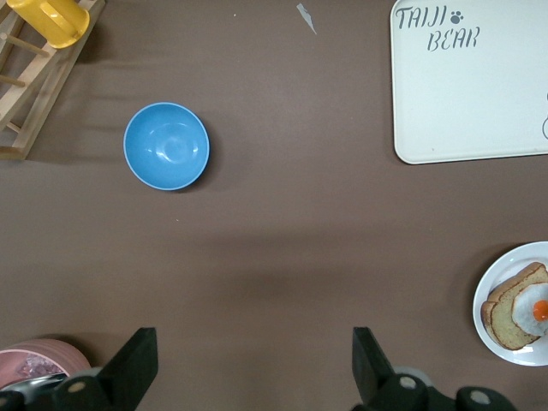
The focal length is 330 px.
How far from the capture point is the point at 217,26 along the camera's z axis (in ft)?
1.76

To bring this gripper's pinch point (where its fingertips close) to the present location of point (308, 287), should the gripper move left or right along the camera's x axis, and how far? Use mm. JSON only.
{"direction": "right", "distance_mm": 67}

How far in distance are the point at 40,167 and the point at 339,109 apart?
525mm

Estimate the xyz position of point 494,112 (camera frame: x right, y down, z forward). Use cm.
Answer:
(35.9, -16.0, 54.2)

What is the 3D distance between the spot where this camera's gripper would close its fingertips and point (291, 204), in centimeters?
41.5

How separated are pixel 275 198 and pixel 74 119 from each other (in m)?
0.37

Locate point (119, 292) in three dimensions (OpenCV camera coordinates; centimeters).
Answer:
(-28.7, 15.1, 60.1)

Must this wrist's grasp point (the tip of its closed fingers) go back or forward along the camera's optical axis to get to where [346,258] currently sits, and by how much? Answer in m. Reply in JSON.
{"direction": "forward", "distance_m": 0.417}

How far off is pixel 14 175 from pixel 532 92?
2.912 feet

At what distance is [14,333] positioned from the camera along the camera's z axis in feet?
2.03

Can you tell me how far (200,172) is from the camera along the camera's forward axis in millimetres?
534

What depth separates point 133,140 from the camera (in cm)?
52.4

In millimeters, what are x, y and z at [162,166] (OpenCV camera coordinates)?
(-193, -72, 558)

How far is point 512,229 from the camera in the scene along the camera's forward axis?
56.8 centimetres

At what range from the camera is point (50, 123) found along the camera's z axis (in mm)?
563

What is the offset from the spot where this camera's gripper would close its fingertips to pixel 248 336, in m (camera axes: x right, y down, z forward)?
(-0.041, 0.172, 0.442)

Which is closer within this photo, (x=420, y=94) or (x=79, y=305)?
(x=420, y=94)

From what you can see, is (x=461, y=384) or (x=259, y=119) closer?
(x=259, y=119)

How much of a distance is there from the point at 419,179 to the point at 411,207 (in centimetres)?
5.0

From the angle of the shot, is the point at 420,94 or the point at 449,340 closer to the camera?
the point at 420,94

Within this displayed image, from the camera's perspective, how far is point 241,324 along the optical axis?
604mm

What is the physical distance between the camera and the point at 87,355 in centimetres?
62.1

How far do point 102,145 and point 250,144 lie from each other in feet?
0.84

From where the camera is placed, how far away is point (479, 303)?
56.3cm

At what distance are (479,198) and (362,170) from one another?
0.20 metres
